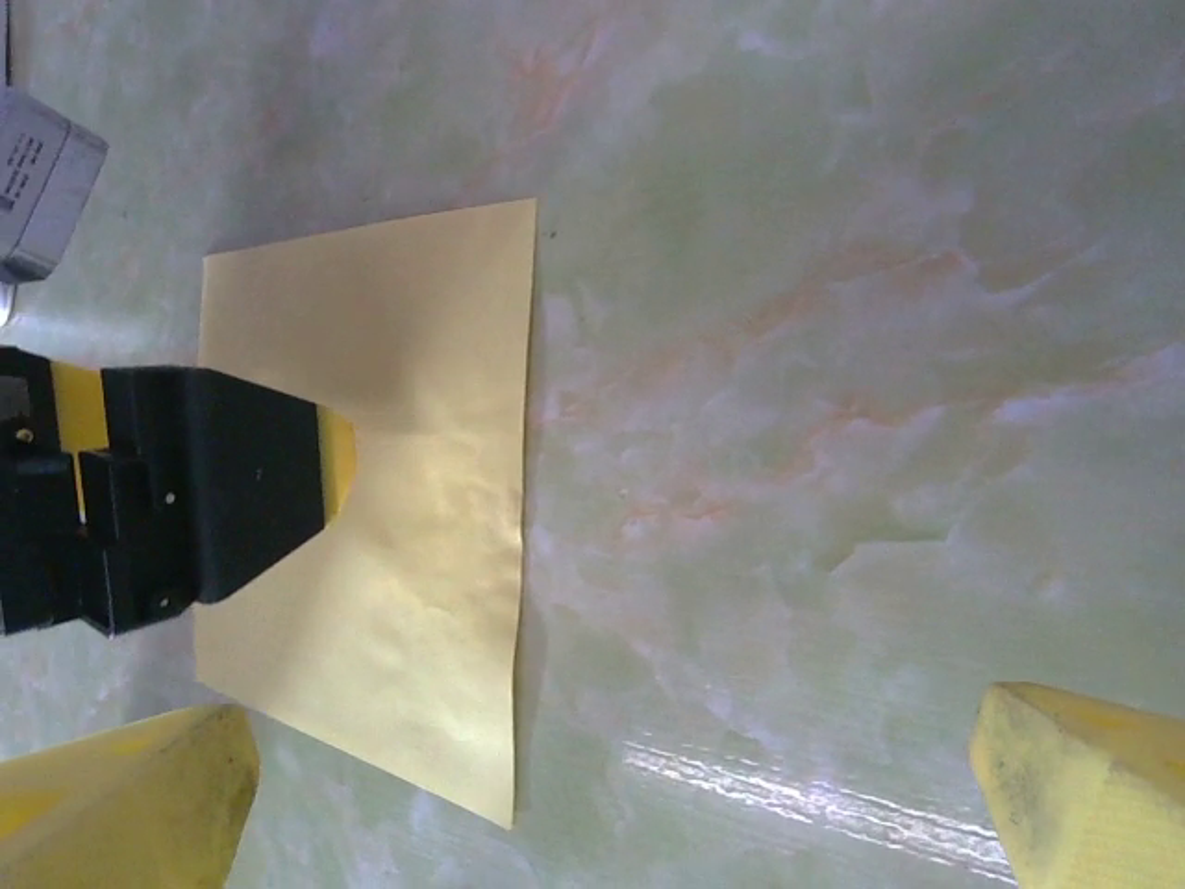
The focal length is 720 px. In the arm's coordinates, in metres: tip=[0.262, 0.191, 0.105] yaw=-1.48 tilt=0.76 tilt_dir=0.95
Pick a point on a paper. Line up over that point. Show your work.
Paper: at (373, 639)
Going straight down, the gripper lands at: (841, 607)
Gap right in the image ≈ -0.170 m
Gap up in the image ≈ -0.027 m
Image right, in the arm's axes = (cos(yaw), sin(yaw)) = (cos(-1.48), sin(-1.48)) = (0.091, -0.996)
Image up, in the arm's axes = (-sin(yaw), cos(yaw)) = (0.996, 0.091)
Move = gap right * image right + gap up * image up = -0.170 * (0.091, -0.996) + (-0.027) * (0.996, 0.091) = (-0.042, 0.167) m
Target = tip + move = (0.262, 0.191) + (-0.042, 0.167) = (0.220, 0.358) m
Length of the move = sqrt((-0.042)^2 + 0.167^2) = 0.172 m
Already lined up (within 0.02 m)? 0.172 >= 0.02, so no
